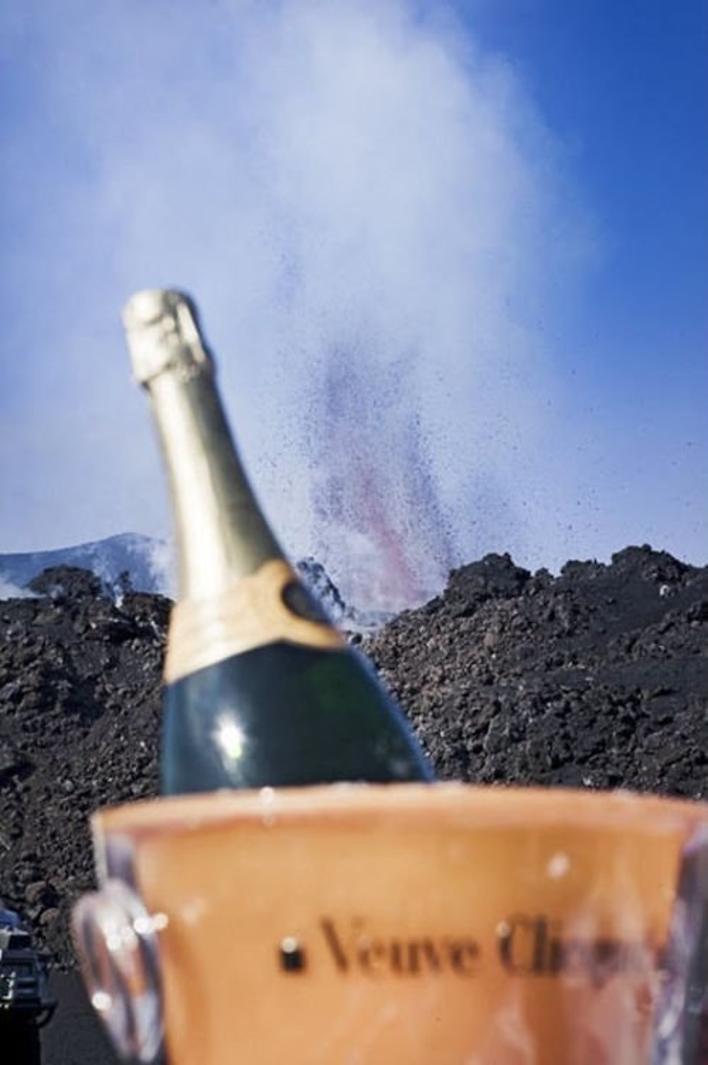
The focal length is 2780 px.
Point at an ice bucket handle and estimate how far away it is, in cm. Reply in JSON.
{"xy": [122, 967], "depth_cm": 82.7}
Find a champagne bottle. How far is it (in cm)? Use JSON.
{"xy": [247, 608], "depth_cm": 101.1}
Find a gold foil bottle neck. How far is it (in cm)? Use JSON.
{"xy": [164, 334], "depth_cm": 101.6}
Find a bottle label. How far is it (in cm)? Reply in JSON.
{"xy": [244, 622], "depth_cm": 100.7}
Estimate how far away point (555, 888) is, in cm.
81.9
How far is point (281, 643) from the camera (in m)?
1.006
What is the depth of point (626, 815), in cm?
82.1
